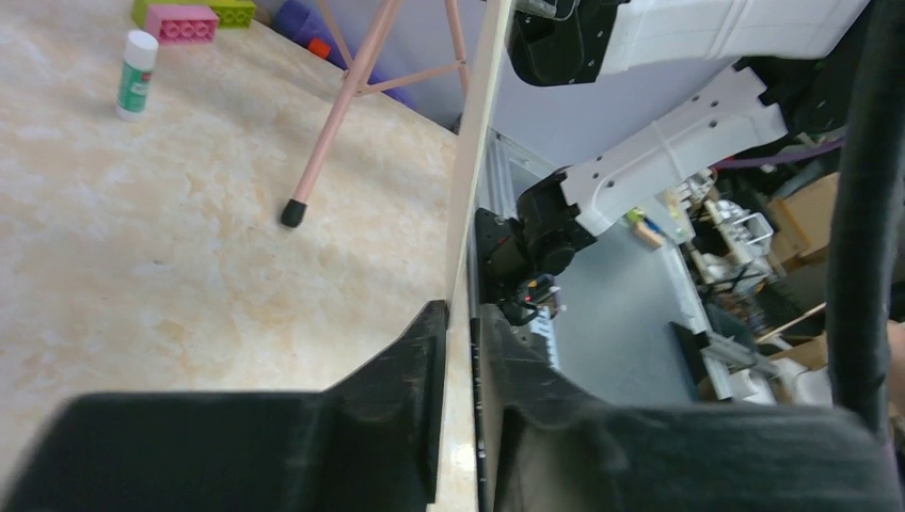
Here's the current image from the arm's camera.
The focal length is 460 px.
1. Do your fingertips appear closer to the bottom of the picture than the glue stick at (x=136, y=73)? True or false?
True.
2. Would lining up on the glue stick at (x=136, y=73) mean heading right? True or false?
False.
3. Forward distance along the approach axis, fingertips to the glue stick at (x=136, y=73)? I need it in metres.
0.268
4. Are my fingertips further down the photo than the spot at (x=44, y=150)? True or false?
True.
